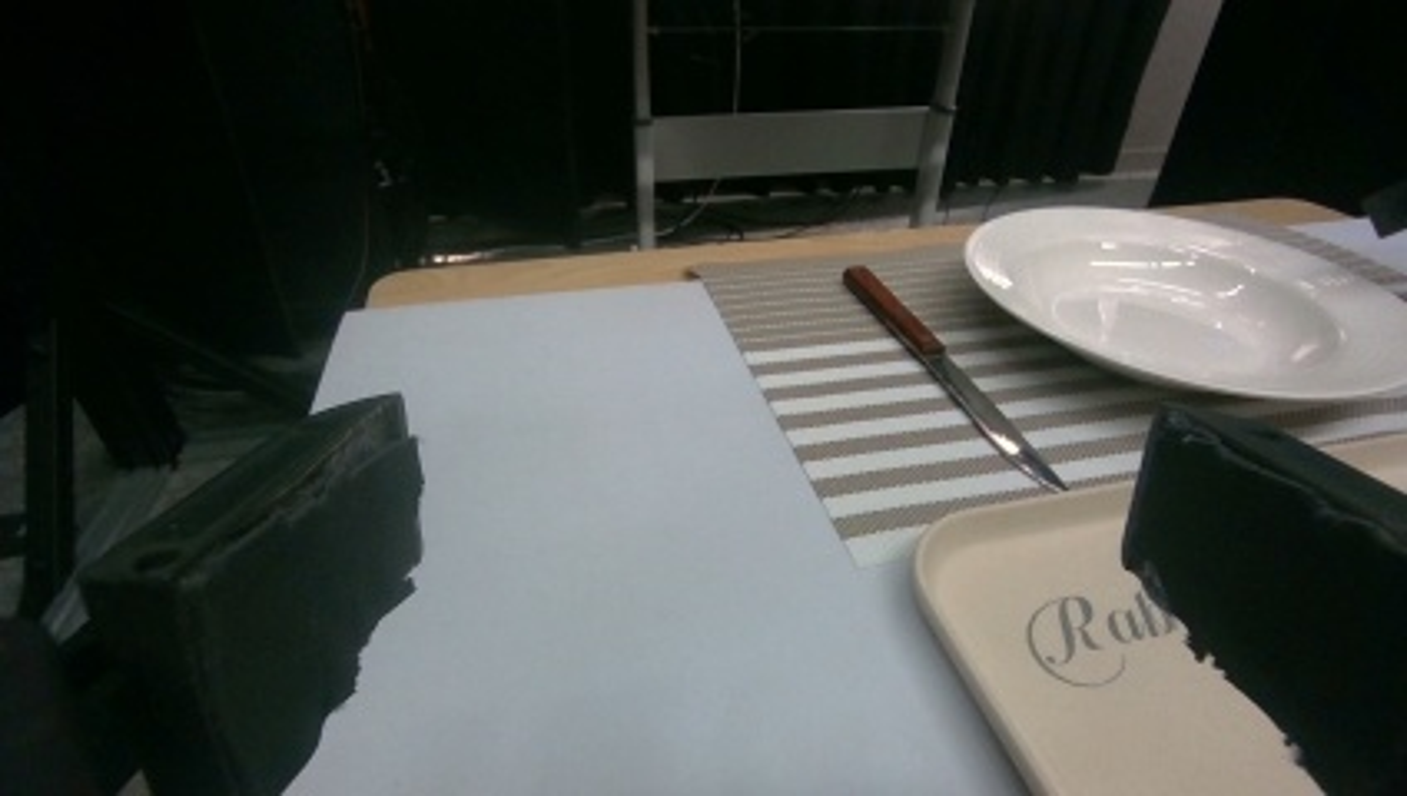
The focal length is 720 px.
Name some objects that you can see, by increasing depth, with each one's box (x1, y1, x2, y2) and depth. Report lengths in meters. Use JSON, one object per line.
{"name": "beige tray", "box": [916, 434, 1407, 796], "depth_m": 0.214}
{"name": "striped placemat", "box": [694, 219, 1407, 567], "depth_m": 0.310}
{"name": "knife with wooden handle", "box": [843, 265, 1065, 491], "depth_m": 0.322}
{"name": "white plate", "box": [966, 209, 1407, 401], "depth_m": 0.418}
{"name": "grey metal chair", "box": [634, 0, 976, 249], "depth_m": 1.794}

